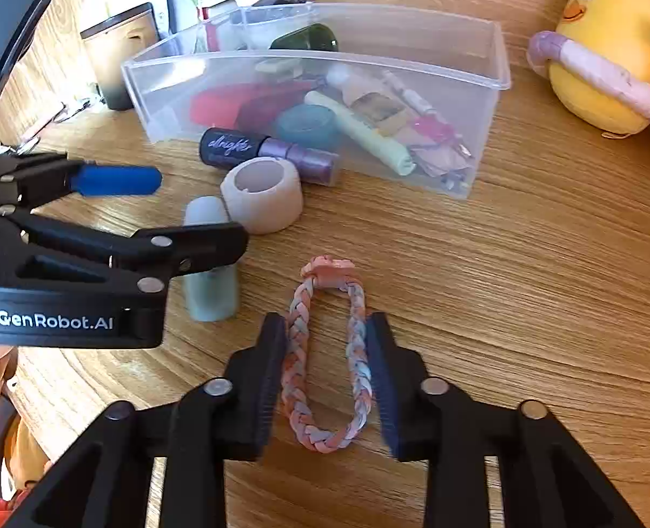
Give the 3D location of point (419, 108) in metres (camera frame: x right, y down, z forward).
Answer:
(0.045, -0.072, 0.140)

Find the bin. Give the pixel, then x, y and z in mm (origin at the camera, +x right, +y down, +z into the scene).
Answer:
(490, 99), at (72, -70, 119)

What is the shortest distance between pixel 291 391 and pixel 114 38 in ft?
1.203

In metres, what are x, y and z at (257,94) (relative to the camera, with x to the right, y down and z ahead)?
(-0.039, -0.097, 0.172)

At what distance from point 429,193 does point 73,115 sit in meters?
0.489

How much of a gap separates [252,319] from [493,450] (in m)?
0.107

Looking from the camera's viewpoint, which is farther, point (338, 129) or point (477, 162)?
point (338, 129)

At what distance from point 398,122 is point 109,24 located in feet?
1.048

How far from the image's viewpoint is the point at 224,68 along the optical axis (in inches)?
6.39

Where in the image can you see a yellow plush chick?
(616, 56)

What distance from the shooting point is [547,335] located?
12.1 cm

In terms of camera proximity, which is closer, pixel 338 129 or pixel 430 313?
pixel 430 313

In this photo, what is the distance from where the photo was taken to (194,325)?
5.53 inches

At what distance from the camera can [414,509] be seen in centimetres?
8.8

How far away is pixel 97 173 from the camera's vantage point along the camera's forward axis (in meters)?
0.144

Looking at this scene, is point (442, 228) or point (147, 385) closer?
point (147, 385)

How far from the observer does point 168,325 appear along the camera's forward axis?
141 millimetres

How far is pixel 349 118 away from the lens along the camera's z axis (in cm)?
16.2

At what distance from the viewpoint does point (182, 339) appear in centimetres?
13.6
